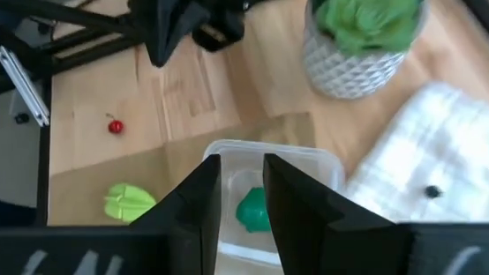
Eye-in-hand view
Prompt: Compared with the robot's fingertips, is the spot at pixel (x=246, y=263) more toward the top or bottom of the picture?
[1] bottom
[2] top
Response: 1

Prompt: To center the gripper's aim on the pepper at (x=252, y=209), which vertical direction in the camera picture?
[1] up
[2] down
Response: 2

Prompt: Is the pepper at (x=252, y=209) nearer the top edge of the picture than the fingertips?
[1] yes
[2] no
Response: 2

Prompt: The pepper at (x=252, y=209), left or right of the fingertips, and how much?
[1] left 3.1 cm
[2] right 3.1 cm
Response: 2

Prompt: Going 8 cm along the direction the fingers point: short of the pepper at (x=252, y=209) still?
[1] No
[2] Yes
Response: 2

